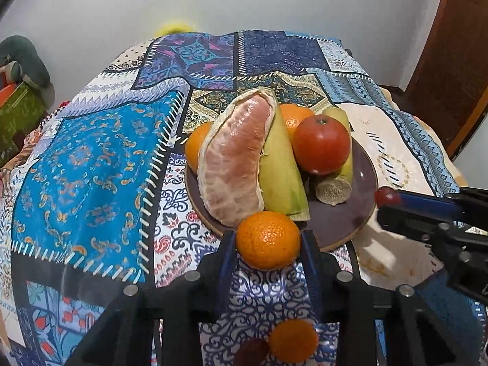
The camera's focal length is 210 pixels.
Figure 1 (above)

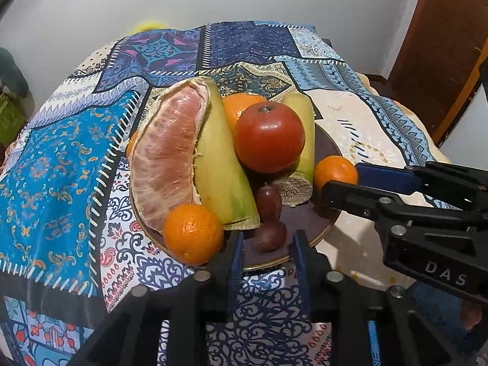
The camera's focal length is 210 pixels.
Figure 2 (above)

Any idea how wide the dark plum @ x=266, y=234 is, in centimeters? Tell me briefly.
To fit around the dark plum @ x=266, y=234, the fingers should spread 2.5 cm.
